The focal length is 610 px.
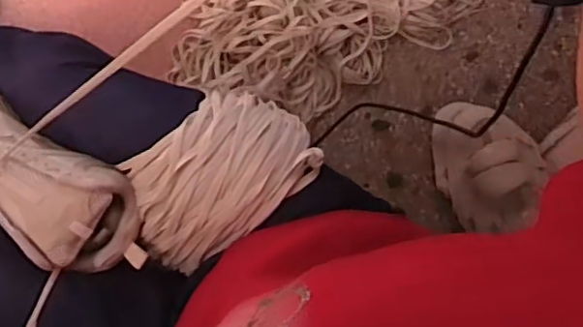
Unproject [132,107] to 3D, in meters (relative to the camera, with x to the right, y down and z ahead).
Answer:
(-0.156, -0.054, 0.592)

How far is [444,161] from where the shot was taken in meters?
1.072

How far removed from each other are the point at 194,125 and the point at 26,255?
7.45 inches

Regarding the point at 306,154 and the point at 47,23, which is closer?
the point at 306,154

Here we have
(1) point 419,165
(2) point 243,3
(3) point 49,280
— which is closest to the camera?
(3) point 49,280

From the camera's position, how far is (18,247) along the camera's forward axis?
1.780ft

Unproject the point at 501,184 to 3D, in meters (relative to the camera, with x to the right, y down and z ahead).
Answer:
(0.333, 0.033, 0.962)

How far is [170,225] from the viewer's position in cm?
56.7

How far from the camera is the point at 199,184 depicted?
55.5cm

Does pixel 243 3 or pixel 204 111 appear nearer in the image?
pixel 204 111

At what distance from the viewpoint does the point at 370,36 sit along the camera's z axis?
40.62 inches

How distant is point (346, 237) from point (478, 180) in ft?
1.653

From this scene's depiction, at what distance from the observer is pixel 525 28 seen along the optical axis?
1115mm

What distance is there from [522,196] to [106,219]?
0.664 metres

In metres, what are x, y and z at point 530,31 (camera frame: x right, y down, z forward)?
(0.441, -0.244, 1.120)

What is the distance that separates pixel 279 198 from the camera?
567 millimetres

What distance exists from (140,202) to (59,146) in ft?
0.318

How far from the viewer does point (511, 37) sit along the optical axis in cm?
110.8

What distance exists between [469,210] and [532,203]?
11.1 cm

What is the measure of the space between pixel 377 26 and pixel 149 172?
1.947 feet

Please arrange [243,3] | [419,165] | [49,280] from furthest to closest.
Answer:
[419,165] → [243,3] → [49,280]

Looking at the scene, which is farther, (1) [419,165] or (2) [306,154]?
(1) [419,165]

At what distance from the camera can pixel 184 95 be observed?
611 mm
